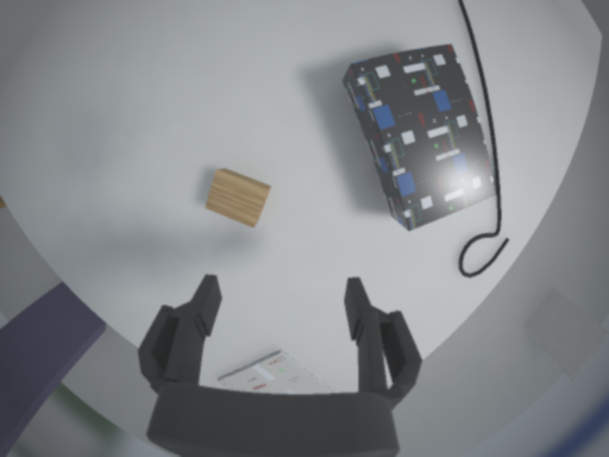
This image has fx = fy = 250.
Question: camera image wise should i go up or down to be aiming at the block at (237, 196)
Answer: up

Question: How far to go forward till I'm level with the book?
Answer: ~5cm

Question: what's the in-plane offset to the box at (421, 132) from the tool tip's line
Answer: 11cm to the right, 10cm up

